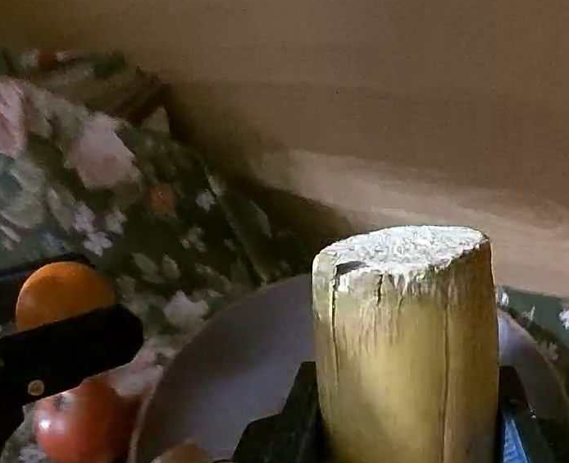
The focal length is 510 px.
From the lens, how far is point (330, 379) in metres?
0.094

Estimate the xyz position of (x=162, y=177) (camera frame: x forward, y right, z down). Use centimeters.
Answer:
(29.0, -7.2, -3.1)

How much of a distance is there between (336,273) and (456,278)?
22 mm

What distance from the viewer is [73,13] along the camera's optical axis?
13.31 inches

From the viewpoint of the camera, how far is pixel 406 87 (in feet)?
0.796

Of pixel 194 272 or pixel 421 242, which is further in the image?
pixel 194 272

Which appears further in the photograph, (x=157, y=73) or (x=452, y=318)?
(x=157, y=73)

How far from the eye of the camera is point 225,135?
0.329 m

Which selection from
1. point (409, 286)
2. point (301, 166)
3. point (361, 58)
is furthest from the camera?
point (301, 166)

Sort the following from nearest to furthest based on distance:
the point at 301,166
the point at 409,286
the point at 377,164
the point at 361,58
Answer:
the point at 409,286 < the point at 361,58 < the point at 377,164 < the point at 301,166

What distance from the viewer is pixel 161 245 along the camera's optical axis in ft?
0.954

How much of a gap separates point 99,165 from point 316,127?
0.417ft

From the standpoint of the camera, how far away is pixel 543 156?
22.2 centimetres

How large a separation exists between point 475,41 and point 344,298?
0.564ft

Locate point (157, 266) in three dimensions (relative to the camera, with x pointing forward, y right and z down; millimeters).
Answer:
(292, -75, 19)

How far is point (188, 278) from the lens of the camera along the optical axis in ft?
0.988

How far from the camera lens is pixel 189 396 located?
0.773ft

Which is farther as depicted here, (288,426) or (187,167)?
(187,167)

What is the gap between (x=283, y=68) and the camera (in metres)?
0.275

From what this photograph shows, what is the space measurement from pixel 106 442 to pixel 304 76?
21.1cm

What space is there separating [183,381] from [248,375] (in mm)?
33

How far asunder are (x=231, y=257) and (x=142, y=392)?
96 millimetres

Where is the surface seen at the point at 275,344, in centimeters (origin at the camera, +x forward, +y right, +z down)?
(25.5, -0.5, 5.7)
